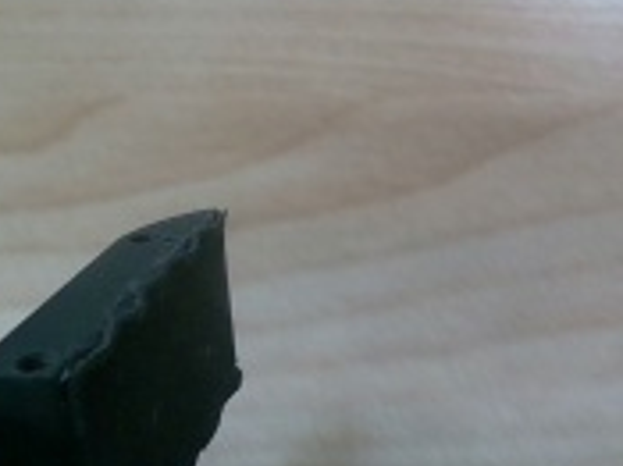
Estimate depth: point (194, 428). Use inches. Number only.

3.5

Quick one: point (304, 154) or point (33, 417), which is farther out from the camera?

point (304, 154)

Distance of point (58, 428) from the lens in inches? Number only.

2.7

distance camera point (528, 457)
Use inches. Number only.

4.2

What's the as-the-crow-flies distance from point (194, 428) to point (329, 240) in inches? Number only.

2.1

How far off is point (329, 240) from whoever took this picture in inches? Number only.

5.4

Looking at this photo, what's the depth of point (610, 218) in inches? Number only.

4.9

